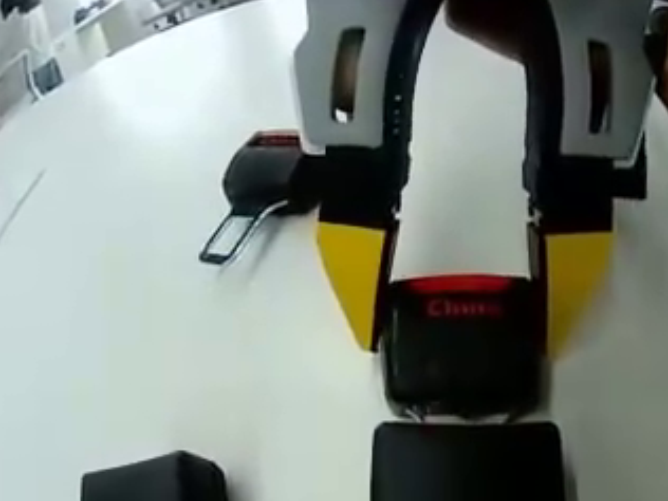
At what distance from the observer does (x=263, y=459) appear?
5.69 inches

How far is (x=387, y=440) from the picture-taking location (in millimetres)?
107

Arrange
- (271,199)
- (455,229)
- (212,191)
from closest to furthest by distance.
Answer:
1. (455,229)
2. (271,199)
3. (212,191)

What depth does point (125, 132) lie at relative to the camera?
368 mm

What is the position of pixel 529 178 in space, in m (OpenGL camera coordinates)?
(0.058, 0.024, -0.129)

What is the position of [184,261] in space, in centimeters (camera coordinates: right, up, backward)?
(-7.7, -0.1, -22.4)

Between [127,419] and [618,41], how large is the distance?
0.22m

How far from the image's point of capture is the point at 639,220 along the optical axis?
18.0 centimetres

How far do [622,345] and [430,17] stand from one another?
13.6 centimetres

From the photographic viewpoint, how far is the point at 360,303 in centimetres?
15.1

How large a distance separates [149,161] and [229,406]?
217 millimetres

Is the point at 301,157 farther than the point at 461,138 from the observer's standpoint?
No

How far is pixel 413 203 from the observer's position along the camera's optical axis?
211mm

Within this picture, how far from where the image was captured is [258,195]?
22.0 centimetres

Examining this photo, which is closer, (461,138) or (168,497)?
(168,497)

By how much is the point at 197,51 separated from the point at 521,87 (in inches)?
14.44

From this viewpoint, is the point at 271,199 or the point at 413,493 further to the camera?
the point at 271,199

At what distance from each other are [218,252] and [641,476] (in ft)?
0.67

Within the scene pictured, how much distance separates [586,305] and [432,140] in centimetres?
13.0

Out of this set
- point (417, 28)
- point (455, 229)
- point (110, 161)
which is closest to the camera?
point (417, 28)

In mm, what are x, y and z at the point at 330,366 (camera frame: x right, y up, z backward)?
(-2, -42, -163)

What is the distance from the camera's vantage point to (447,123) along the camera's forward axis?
0.26 metres

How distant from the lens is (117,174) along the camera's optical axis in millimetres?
315
